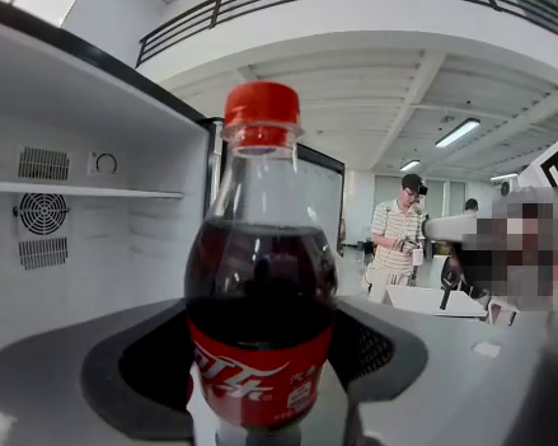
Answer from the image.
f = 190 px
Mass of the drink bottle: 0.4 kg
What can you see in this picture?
I can see a bottle of dark soda held in a gripper, an open fridge with a shelf and a round vent, a person in a striped shirt, ceiling lights and a railing.
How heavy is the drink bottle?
The drink bottle has a mass of 0.4 kg.
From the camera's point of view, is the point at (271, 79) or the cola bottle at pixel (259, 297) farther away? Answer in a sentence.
The point at (271, 79) is farther.
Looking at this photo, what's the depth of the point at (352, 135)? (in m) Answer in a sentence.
It's 3.473 meters away.
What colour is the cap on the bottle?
The cap is red.
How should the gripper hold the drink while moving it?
Firmly but gently, keeping it upright.
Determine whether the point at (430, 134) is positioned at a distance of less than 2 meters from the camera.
no
